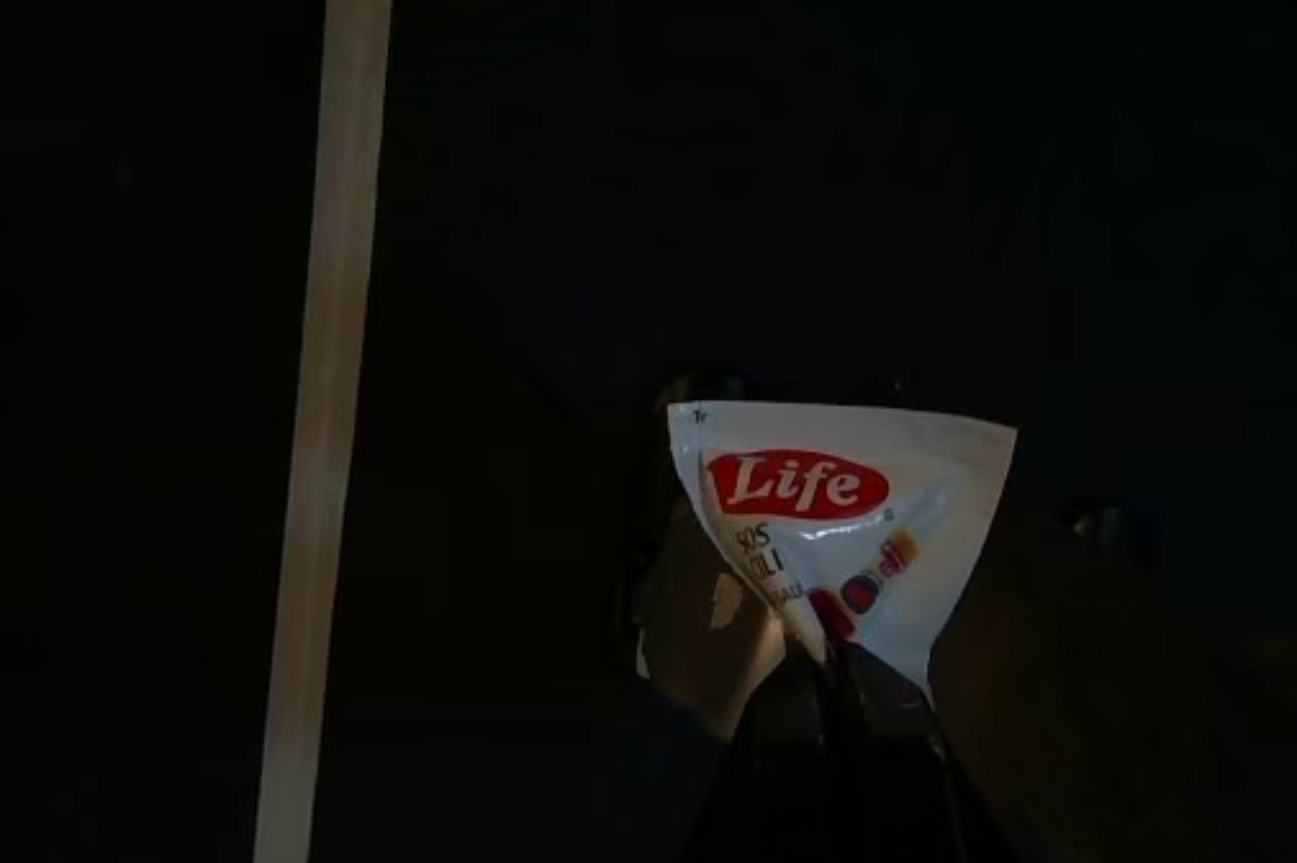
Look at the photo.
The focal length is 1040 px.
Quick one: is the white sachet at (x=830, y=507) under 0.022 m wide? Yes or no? no
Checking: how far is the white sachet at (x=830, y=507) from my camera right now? 4.9 in or so.
